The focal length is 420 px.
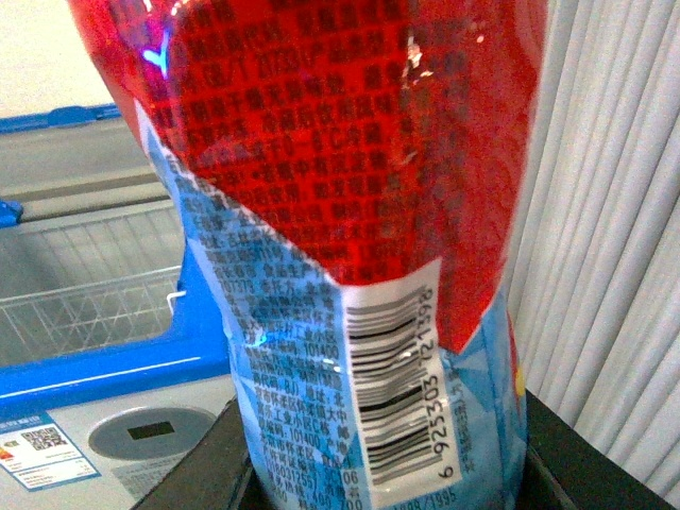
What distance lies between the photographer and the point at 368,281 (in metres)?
0.057

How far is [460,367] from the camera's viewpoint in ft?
0.203

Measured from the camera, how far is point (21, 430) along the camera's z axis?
28.7 centimetres

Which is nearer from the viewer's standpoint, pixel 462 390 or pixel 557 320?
pixel 462 390

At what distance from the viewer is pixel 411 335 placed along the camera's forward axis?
0.060 m

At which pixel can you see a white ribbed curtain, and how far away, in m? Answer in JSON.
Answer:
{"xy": [606, 235], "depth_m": 0.474}

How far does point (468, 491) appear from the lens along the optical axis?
62 mm

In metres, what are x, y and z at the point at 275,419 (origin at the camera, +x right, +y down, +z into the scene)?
(-0.010, 0.024, 0.064)

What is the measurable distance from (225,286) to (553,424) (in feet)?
0.197

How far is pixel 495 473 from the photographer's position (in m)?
0.064

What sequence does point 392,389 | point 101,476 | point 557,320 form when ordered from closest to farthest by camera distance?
point 392,389 → point 101,476 → point 557,320

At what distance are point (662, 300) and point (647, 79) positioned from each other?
0.208 metres

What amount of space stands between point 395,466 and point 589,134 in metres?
0.530

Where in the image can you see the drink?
[351,244]

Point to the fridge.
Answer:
(97, 362)

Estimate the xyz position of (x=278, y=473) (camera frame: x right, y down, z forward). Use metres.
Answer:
(-0.009, 0.033, 0.065)

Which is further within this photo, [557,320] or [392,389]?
[557,320]

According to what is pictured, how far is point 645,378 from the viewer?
43.5 centimetres

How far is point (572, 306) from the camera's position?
558 mm

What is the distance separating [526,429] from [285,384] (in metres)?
0.041
